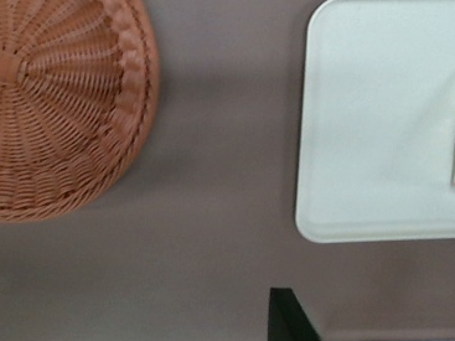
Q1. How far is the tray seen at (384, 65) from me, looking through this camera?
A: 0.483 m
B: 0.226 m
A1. A

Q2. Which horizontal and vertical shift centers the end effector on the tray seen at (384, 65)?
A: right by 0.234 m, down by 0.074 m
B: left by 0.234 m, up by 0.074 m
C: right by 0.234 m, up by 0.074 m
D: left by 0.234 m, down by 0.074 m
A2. C

